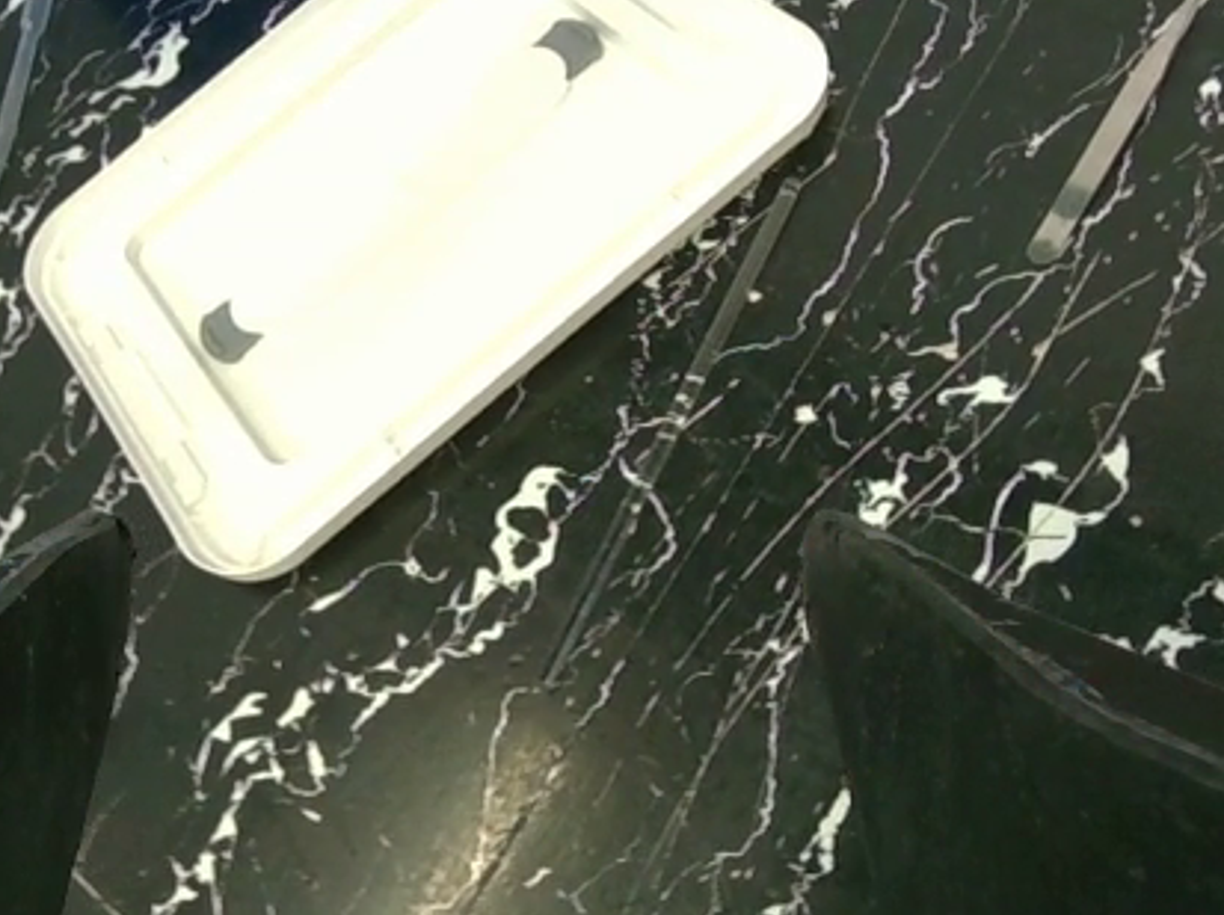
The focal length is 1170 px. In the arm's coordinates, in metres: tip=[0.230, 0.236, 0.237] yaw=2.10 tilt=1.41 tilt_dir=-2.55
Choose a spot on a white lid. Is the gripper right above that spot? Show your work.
White lid: at (526, 93)
Spot straight below the gripper: (750, 837)
Error right in the picture ≈ -0.052 m
Error up in the picture ≈ 0.287 m
Picture right, in the arm's axes = (cos(yaw), sin(yaw)) = (cos(2.10), sin(2.10)) = (-0.505, 0.863)
Picture up, in the arm's axes = (-sin(yaw), cos(yaw)) = (-0.863, -0.505)
Move = error right × picture right + error up × picture up = -0.052 × (-0.505, 0.863) + 0.287 × (-0.863, -0.505) = (-0.221, -0.190) m
Goal = tip + move = (0.230, 0.236) + (-0.221, -0.190) = (0.009, 0.046) m
Distance to move = √((-0.221)² + (-0.190)²) = 0.291 m
Lined up (within 0.02 m)? 0.291 ≥ 0.02, so no
